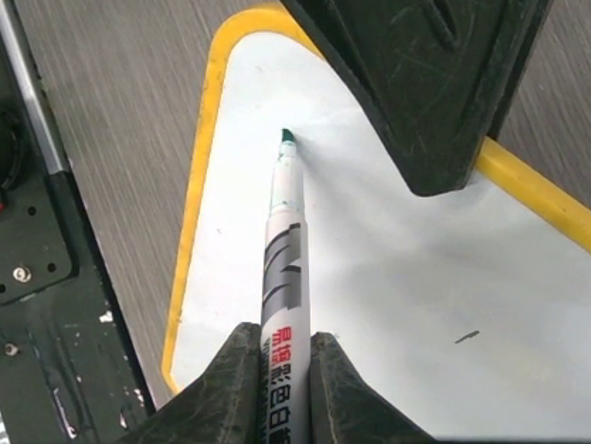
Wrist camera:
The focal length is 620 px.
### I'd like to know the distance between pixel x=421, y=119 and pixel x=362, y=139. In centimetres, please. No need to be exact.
Approximately 3 centimetres.

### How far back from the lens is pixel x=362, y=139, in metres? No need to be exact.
Approximately 0.16 metres.

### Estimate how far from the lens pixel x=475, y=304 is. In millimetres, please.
Approximately 172 millimetres.

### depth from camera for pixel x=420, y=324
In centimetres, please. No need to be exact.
Approximately 19 centimetres.

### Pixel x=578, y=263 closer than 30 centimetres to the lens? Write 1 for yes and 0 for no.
1

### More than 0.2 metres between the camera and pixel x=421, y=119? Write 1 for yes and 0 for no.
0

